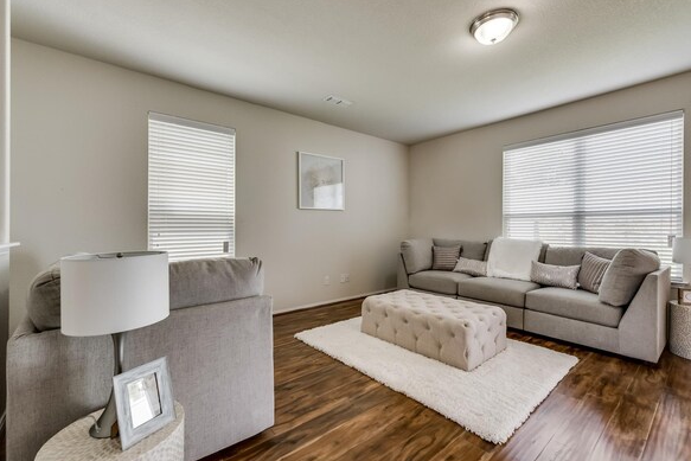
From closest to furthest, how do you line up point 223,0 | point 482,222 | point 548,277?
1. point 223,0
2. point 548,277
3. point 482,222

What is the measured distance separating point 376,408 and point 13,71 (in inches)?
147

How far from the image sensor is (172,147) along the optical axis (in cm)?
322

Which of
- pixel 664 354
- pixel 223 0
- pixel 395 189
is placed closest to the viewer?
pixel 223 0

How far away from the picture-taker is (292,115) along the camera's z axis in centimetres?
410

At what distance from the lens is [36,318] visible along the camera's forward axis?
3.68 ft

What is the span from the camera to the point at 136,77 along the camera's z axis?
118 inches

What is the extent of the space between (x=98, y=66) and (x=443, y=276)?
431 cm

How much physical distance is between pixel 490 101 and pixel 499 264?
2.03m

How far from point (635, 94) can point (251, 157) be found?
429 cm

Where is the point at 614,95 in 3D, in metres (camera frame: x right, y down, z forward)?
(2.97, -1.49, 3.32)

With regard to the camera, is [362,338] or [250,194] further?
[250,194]

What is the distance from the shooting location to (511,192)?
14.0 ft

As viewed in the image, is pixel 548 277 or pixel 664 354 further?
pixel 548 277

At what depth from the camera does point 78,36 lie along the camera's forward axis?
2417mm

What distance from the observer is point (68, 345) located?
115 centimetres

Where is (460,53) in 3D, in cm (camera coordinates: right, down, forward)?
(99, -152, 262)

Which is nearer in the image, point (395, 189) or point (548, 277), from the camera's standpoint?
point (548, 277)

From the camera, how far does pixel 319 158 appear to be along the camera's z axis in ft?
14.4

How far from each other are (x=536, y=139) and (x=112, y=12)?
14.9 feet

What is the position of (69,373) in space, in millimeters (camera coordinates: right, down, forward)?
(-1027, 534, 1151)

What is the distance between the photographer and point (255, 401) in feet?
5.27

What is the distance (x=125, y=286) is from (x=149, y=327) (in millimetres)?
432
